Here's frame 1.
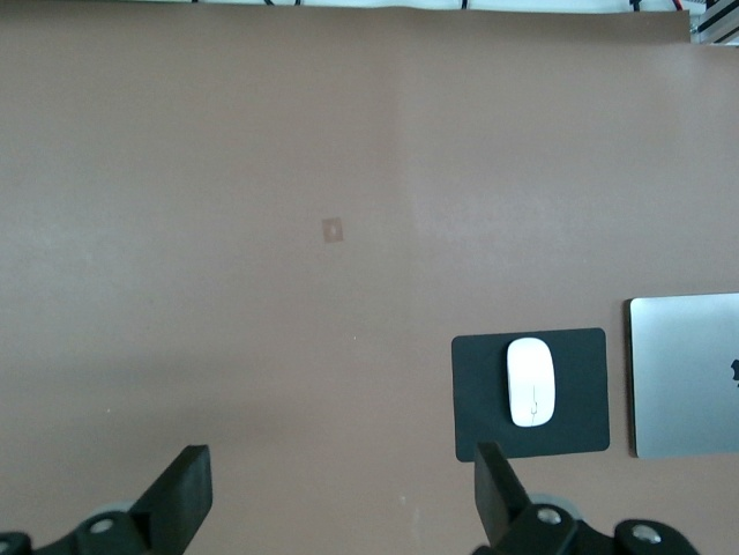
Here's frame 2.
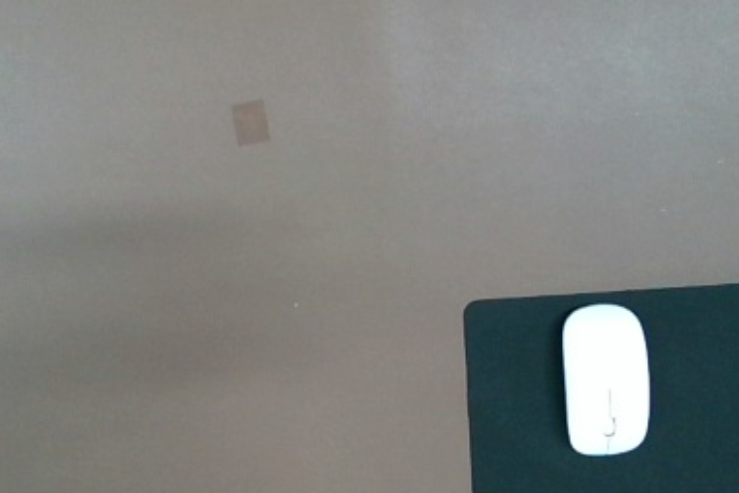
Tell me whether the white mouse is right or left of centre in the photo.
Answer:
right
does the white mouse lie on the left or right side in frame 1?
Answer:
right
